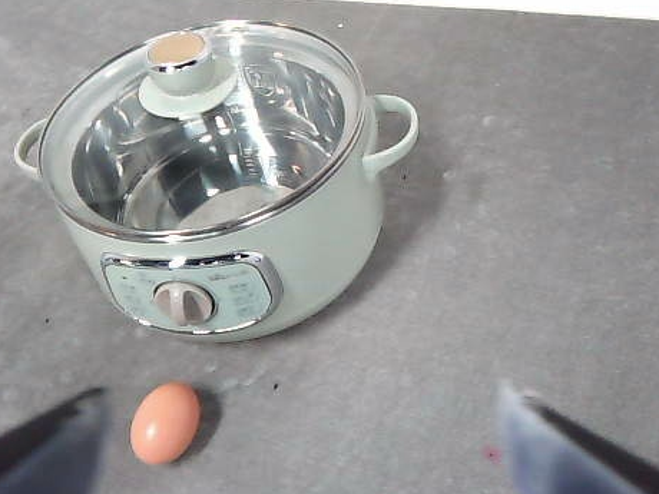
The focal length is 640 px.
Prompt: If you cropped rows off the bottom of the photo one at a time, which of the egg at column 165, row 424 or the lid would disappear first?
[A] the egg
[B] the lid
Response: [A] the egg

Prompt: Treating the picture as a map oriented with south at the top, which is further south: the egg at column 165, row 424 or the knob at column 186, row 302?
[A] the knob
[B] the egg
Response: [A] the knob

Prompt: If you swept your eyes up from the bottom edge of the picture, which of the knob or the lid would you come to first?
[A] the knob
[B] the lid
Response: [A] the knob

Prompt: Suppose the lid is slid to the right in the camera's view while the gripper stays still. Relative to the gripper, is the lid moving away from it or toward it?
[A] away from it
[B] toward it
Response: [B] toward it

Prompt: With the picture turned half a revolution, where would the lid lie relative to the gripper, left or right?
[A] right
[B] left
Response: [A] right

